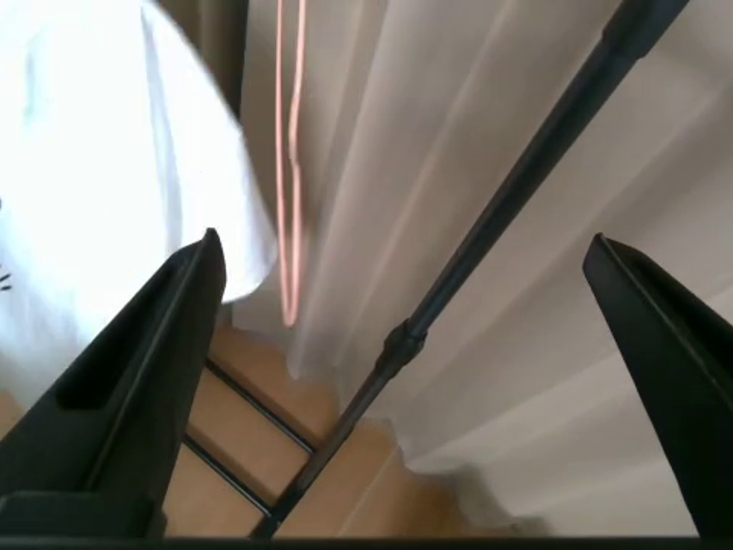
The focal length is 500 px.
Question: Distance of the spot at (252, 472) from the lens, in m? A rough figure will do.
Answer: about 1.1 m

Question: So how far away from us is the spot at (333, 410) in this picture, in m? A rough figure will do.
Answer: about 1.3 m

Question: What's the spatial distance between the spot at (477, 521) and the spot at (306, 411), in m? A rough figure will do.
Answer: about 0.5 m

